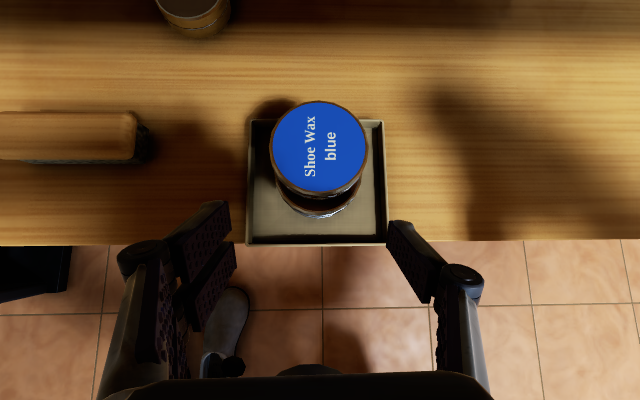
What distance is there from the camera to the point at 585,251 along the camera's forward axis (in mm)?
692

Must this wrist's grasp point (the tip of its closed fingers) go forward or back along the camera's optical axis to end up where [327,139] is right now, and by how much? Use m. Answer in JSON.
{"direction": "forward", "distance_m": 0.036}

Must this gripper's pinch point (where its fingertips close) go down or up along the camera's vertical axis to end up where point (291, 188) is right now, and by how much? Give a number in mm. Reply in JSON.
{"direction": "up", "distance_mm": 33}

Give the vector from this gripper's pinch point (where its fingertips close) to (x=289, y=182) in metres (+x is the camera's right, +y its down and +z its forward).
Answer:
(-0.016, -0.037, 0.031)

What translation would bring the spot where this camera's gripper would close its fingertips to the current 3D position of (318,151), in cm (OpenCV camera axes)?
(0.4, -5.9, 3.4)

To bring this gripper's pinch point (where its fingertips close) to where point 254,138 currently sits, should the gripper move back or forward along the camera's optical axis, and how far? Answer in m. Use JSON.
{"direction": "forward", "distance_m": 0.107}

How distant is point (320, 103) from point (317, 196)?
68 millimetres

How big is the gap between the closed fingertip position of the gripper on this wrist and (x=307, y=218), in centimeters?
10.1

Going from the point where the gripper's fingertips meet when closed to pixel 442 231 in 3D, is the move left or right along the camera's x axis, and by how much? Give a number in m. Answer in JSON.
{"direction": "right", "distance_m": 0.129}

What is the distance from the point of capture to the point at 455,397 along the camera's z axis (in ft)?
0.060

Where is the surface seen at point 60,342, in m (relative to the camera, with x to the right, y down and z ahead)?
(-0.689, 0.379, 0.618)

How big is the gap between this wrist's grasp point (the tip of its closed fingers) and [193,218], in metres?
0.060

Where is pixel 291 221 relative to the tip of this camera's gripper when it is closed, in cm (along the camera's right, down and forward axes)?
(-2.3, -0.3, 10.0)

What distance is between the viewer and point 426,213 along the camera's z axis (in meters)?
0.238

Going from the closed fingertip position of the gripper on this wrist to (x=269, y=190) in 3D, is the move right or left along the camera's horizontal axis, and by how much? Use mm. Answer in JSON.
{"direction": "left", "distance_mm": 46}

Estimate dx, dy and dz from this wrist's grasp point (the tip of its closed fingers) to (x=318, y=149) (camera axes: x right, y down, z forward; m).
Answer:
(0.004, -0.060, 0.035)

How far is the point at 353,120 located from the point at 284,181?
6.7cm

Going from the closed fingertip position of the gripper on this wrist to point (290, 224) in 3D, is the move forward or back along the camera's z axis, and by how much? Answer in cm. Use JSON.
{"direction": "forward", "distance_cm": 9.9}

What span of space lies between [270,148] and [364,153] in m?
0.067

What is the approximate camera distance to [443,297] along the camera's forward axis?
89mm
